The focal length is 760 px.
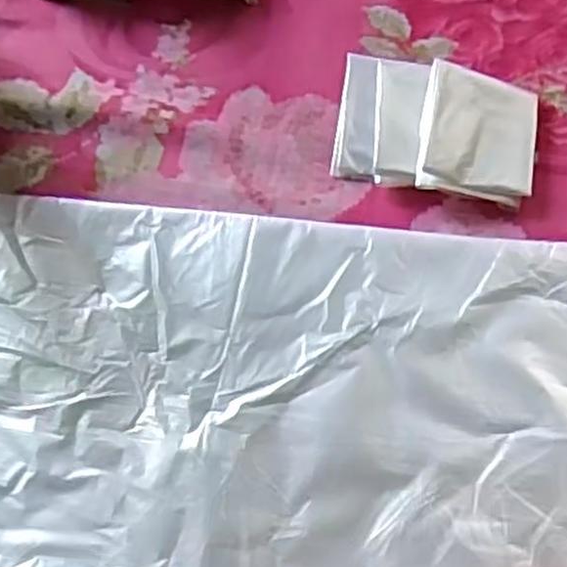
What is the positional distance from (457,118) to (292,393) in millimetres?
181

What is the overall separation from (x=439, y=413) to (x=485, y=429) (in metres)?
0.023

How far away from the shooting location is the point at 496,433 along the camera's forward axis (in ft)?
1.121

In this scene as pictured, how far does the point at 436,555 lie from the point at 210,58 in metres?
0.329

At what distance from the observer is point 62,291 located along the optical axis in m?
0.415

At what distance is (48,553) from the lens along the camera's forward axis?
1.124 ft

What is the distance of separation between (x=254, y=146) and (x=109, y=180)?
0.272 ft

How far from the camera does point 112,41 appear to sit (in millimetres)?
513

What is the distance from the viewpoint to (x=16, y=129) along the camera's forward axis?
483mm

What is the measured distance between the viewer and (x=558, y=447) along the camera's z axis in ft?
1.094

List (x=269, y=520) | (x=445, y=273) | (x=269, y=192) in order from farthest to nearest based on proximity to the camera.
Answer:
(x=269, y=192), (x=445, y=273), (x=269, y=520)

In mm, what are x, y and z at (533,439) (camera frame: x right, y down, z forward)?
(117, 73, 338)

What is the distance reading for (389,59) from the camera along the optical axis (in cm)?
47.0

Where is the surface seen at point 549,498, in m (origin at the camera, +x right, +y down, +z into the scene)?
(0.120, 0.097, 0.322)

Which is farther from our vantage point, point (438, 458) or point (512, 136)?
point (512, 136)

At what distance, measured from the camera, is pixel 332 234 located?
0.408 m

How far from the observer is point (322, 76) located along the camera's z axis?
0.478 meters

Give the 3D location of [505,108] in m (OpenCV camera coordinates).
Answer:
(0.127, -0.099, 0.431)

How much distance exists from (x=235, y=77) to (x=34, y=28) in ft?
0.446

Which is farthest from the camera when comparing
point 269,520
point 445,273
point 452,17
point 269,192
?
point 452,17

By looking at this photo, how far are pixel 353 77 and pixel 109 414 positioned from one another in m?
0.237

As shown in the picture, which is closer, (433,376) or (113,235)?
(433,376)

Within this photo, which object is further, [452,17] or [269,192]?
[452,17]
